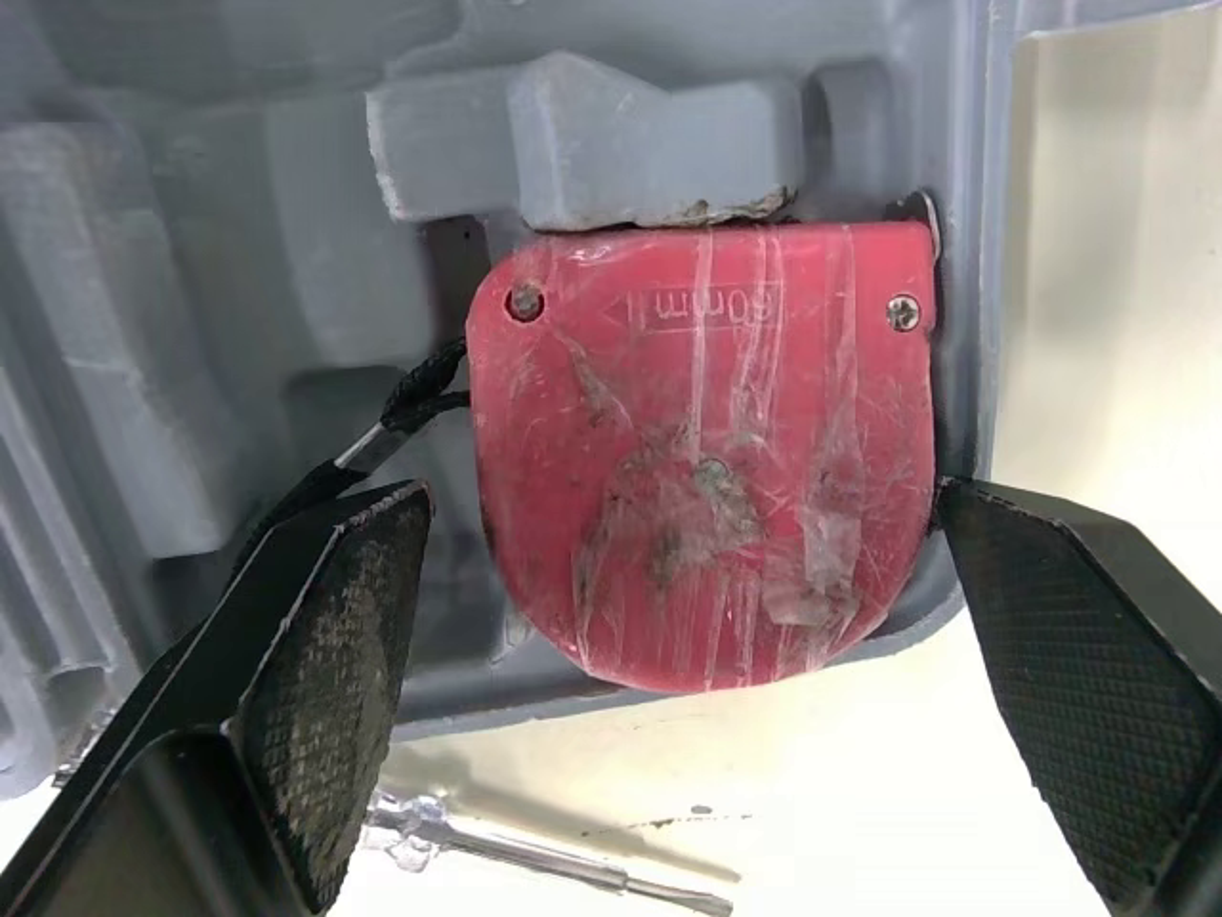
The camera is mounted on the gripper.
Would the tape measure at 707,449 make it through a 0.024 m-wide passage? no
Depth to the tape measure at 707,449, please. 87 mm
